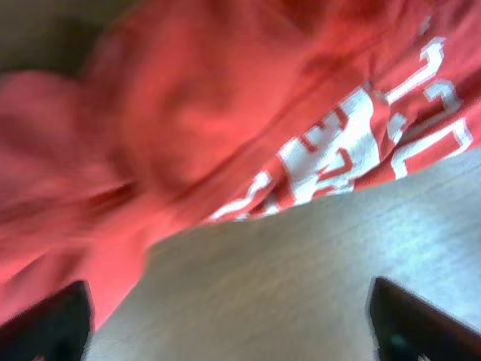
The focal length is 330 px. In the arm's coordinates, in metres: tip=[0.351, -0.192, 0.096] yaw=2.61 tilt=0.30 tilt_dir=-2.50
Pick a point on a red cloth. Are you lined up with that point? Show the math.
Red cloth: at (89, 163)
Where the gripper would land: (211, 213)
Error right in the image ≈ -0.062 m
Error up in the image ≈ 0.029 m
Image right, in the arm's axes = (cos(yaw), sin(yaw)) = (cos(2.61), sin(2.61)) = (-0.862, 0.507)
Image up, in the arm's axes = (-sin(yaw), cos(yaw)) = (-0.507, -0.862)
Move = error right × image right + error up × image up = -0.062 × (-0.862, 0.507) + 0.029 × (-0.507, -0.862) = (0.039, -0.056) m
Target = tip + move = (0.351, -0.192) + (0.039, -0.056) = (0.390, -0.248) m
Length of the move = √(0.039² + (-0.056)²) = 0.068 m
Lined up (within 0.02 m)? 0.068 ≥ 0.02, so no
